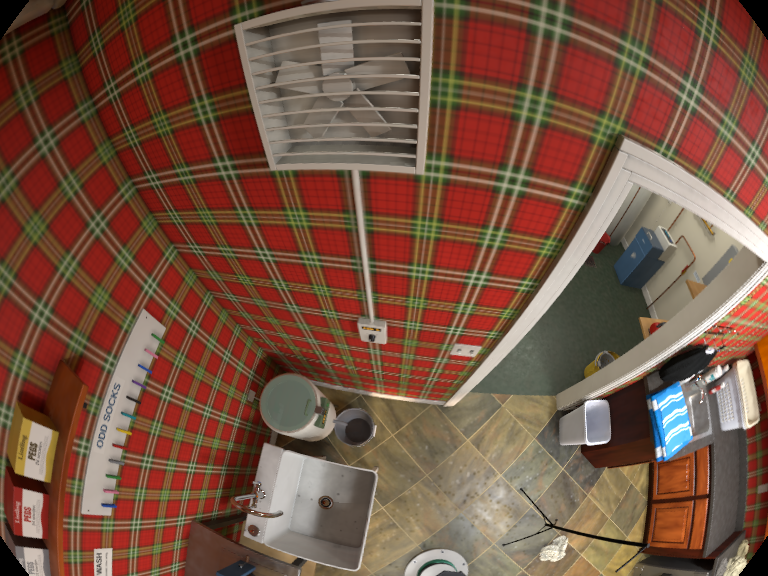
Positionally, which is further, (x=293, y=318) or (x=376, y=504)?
(x=376, y=504)

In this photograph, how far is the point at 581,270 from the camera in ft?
9.31

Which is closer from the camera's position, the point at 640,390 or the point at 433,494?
the point at 640,390

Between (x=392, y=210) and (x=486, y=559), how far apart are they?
8.115 ft

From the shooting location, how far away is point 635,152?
0.32m

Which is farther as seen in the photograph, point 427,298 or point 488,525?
point 488,525

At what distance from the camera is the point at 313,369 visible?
5.969 ft

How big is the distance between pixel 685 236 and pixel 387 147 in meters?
3.83

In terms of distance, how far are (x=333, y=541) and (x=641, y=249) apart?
13.404 ft

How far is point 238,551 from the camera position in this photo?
0.76m

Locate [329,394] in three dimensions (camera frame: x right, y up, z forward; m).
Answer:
(-0.452, -0.884, 2.140)

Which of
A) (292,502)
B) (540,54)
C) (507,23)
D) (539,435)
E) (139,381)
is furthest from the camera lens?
(539,435)

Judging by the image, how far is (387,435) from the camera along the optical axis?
193.9 centimetres

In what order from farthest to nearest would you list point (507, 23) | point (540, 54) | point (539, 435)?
point (539, 435), point (540, 54), point (507, 23)

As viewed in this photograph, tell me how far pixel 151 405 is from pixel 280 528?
3.142 ft

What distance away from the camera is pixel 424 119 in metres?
0.34

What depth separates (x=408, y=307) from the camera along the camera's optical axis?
93.4 cm

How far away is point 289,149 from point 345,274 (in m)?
0.44

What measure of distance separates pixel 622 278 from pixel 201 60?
419.8 cm

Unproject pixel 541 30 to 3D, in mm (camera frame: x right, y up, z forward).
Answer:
(239, 390, 235)

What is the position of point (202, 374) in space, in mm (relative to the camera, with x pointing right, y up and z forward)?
(-886, -422, 1096)

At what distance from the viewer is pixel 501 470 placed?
170.8 cm

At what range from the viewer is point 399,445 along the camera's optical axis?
189.0 centimetres
